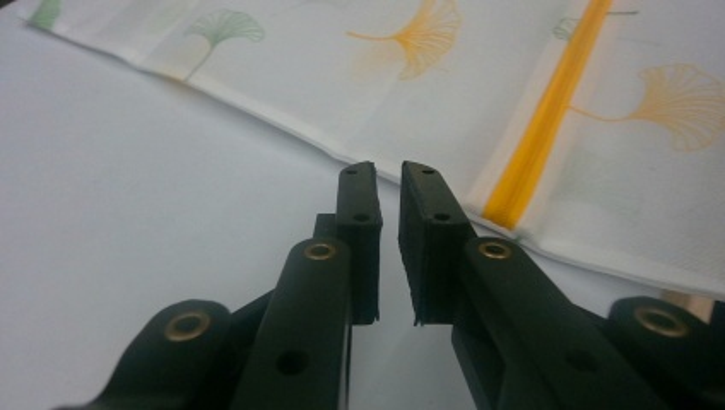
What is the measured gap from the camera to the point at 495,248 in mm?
77

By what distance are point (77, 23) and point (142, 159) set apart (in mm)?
170

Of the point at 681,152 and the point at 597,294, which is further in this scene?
the point at 681,152

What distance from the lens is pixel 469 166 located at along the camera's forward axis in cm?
15.7

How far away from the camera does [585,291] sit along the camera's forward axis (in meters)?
0.126

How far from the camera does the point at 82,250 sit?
0.540ft

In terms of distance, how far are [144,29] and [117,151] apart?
0.347 feet

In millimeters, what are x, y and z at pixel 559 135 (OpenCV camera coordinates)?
(88, -30, 162)

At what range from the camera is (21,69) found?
0.259 meters

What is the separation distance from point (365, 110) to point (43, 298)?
0.163 metres

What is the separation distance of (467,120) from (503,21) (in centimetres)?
7.7

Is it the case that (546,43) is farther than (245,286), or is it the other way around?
(546,43)

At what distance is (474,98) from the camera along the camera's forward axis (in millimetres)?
179

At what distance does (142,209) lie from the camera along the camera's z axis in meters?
0.173

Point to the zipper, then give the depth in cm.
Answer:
(548, 120), 16.7 cm

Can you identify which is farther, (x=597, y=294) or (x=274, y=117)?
(x=274, y=117)

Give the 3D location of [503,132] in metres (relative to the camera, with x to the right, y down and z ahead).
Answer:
(0.064, -0.032, 0.166)

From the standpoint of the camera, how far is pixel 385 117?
18.0 cm
